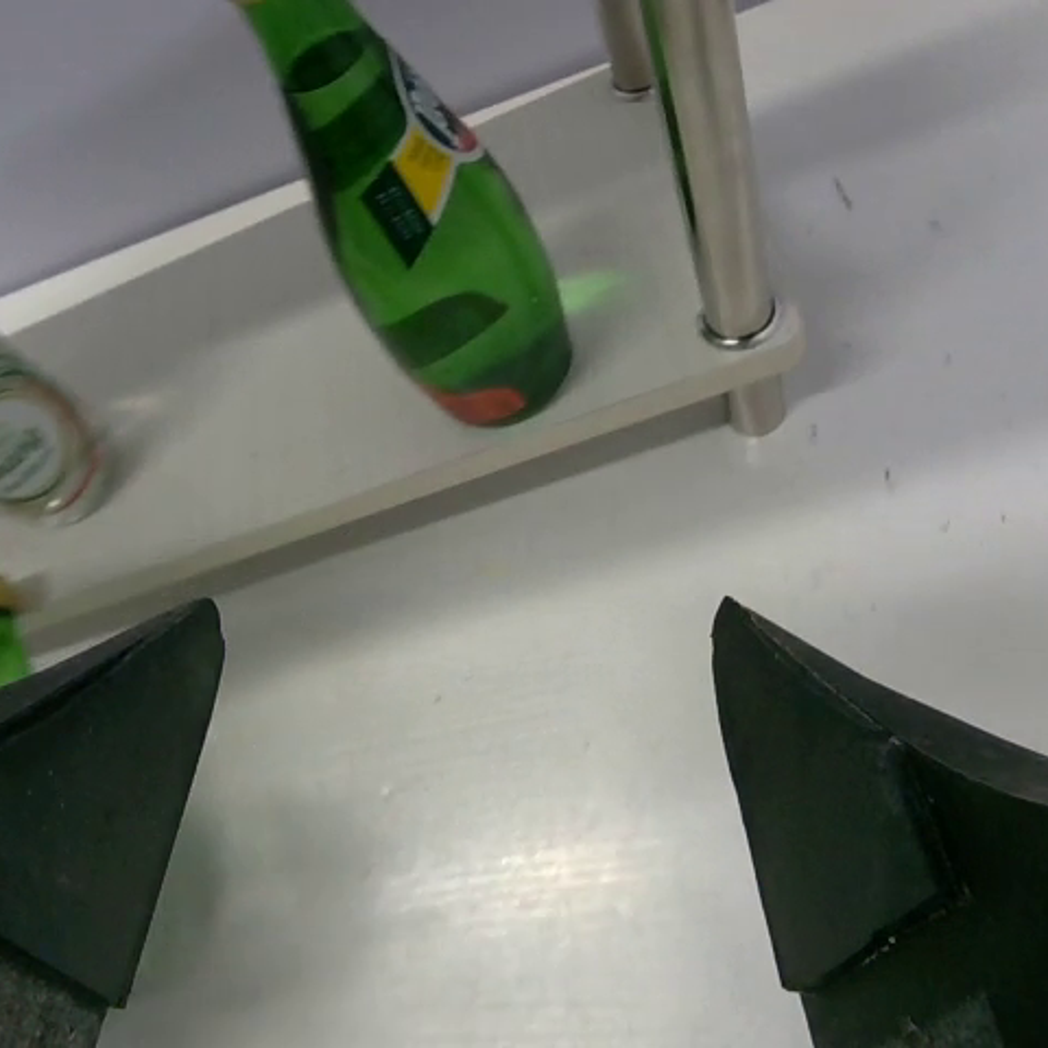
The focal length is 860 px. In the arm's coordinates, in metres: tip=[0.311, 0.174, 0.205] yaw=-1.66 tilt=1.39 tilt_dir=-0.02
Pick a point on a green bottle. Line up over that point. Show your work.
Green bottle: pixel (429, 230)
Spot straight below the gripper: (686, 816)
Offset right in the picture ≈ -0.026 m
Offset up in the picture ≈ 0.138 m
Picture right, in the arm's axes = (cos(yaw), sin(yaw)) = (cos(-1.66), sin(-1.66)) = (-0.089, -0.996)
Picture up, in the arm's axes = (-sin(yaw), cos(yaw)) = (0.996, -0.089)
Move = offset right × picture right + offset up × picture up = -0.026 × (-0.089, -0.996) + 0.138 × (0.996, -0.089) = (0.140, 0.014) m
Target = tip + move = (0.311, 0.174) + (0.140, 0.014) = (0.451, 0.188) m
Distance to move = √(0.140² + 0.014²) = 0.141 m
Lined up before moving (within 0.02 m)? 0.141 ≥ 0.02, so no
